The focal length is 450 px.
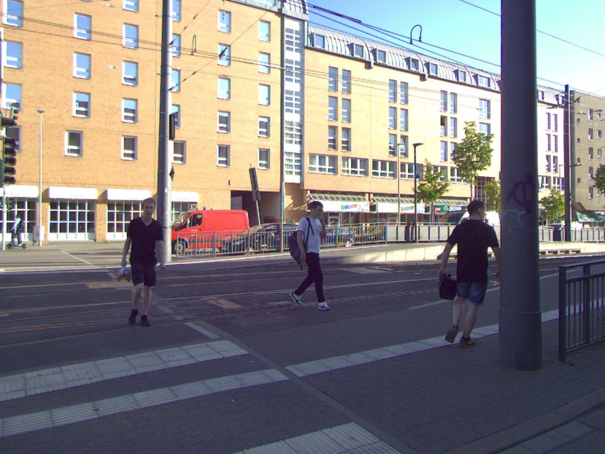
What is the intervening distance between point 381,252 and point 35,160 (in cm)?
2575

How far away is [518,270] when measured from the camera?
180 inches

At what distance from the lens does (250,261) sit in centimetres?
1423

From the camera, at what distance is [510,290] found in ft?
15.2

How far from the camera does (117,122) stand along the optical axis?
108 ft

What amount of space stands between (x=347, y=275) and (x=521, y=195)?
7.02 meters

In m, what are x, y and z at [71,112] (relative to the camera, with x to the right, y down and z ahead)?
(-16.64, -7.95, 31.48)

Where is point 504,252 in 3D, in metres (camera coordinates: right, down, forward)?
(2.00, 0.24, 4.64)

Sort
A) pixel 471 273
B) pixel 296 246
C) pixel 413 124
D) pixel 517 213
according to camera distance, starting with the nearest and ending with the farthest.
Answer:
pixel 517 213 → pixel 471 273 → pixel 296 246 → pixel 413 124

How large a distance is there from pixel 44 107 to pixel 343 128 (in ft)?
91.2

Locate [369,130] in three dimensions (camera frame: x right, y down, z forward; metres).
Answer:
(6.75, -9.46, 46.34)

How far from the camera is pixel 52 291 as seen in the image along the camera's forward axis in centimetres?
839

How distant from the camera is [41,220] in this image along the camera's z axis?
30.4 m

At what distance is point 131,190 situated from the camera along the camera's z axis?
33456 mm

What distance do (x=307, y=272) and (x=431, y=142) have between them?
47.0 meters

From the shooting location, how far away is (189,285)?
9.57 metres

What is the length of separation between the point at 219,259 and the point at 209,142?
24.0m

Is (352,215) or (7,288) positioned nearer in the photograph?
(7,288)

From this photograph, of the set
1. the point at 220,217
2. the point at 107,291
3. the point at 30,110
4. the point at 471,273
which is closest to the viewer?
the point at 471,273

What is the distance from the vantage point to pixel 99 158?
32.5m

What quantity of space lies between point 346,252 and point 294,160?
26.8 m

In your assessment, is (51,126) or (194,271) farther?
(51,126)

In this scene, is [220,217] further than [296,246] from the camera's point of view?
Yes
